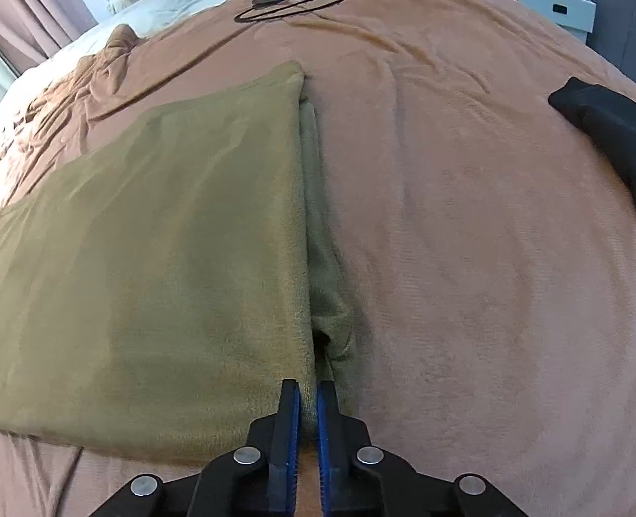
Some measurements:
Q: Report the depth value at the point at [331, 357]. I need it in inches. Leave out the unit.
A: 5.8
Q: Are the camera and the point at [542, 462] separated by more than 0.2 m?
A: no
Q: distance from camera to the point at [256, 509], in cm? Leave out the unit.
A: 6.1
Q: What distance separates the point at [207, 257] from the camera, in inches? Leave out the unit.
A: 7.3
